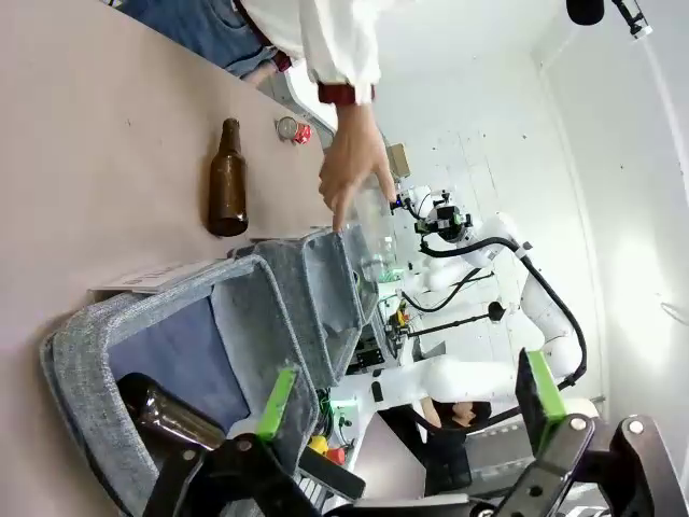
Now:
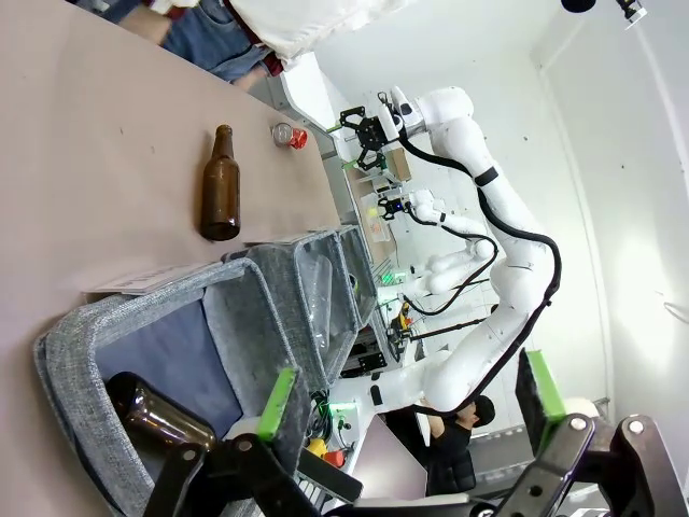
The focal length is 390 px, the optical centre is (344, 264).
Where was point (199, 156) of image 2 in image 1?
[206, 150]
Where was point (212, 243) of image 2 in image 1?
[219, 239]
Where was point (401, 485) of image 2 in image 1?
[400, 482]
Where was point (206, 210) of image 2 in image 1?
[213, 205]
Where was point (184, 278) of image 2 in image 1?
[196, 276]
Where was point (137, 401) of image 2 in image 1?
[148, 403]
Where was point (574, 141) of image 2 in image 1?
[573, 141]
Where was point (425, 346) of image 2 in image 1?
[422, 342]
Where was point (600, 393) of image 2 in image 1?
[595, 392]
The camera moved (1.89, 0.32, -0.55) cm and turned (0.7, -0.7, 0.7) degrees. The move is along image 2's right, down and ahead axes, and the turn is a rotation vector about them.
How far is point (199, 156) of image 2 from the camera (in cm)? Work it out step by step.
Match in image 1: (206, 150)
Lens distortion: too large to triangulate
Estimated depth ~ 54.6 cm
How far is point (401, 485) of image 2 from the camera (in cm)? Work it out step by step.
Match in image 1: (400, 482)
Lens distortion: too large to triangulate
Estimated depth ~ 111.4 cm
